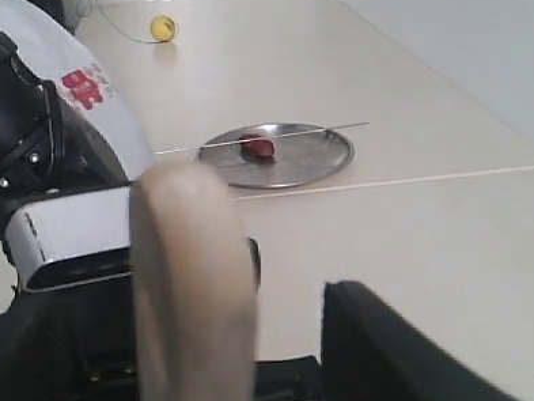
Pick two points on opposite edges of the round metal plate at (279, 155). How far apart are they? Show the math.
Actual size ≈ 19.8 cm
Edge pixels: (197, 156), (352, 156)
Apparent size = 352 − 197 = 155 px
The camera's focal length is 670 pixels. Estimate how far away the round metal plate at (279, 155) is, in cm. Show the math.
Distance from the camera = focal length × actual size ÷ apparent size = 670 × 19.8 ÷ 155 = 85.6 cm
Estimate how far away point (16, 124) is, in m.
0.340
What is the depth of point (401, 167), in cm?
80.1
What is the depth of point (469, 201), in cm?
71.2
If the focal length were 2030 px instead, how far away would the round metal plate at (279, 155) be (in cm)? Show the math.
Distance from the camera = focal length × actual size ÷ apparent size = 2030 × 19.8 ÷ 155 = 259.3 cm
